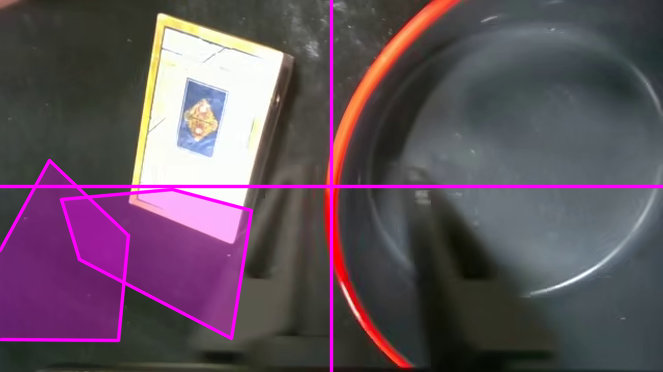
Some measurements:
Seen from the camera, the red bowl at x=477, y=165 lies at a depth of 15.6 centimetres.
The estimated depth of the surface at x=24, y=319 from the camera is 23.5 centimetres.
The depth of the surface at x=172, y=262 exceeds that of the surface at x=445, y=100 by 4.8 centimetres.
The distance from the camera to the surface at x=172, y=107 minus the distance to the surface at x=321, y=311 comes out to -2.8 centimetres.
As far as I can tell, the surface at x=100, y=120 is 18.7 centimetres from the camera.
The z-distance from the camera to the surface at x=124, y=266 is 20.8 centimetres.
